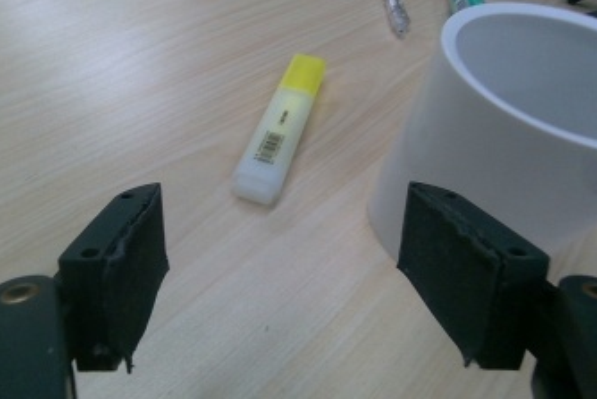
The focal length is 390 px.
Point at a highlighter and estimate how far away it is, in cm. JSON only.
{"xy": [279, 129], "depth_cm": 22.2}
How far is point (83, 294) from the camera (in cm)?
6.8
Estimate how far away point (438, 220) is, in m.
0.086
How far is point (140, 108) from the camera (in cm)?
25.0
